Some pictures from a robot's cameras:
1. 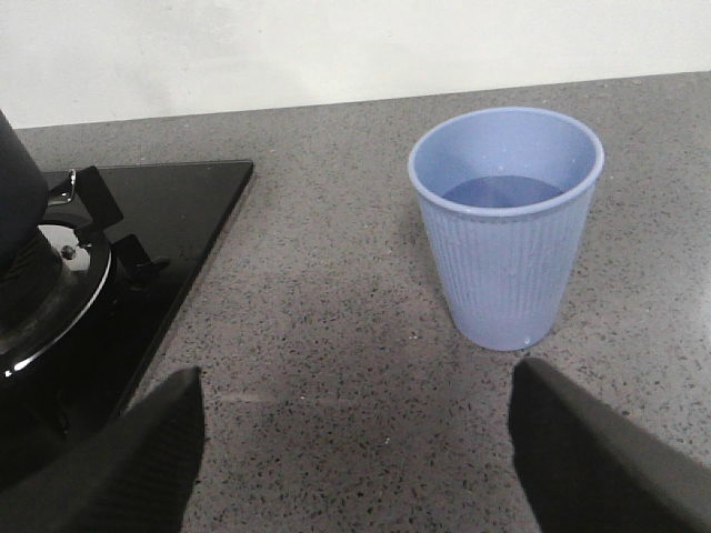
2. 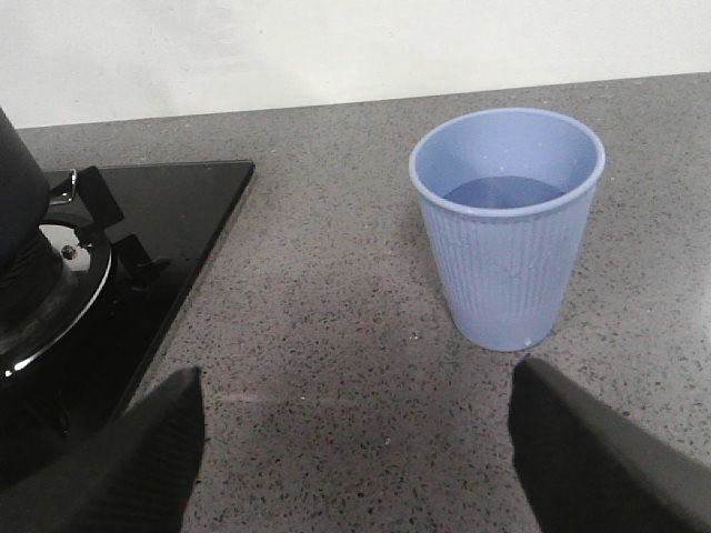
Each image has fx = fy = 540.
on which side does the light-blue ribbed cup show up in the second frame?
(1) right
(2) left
(1)
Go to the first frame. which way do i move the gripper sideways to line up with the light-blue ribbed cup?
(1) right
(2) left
(1)
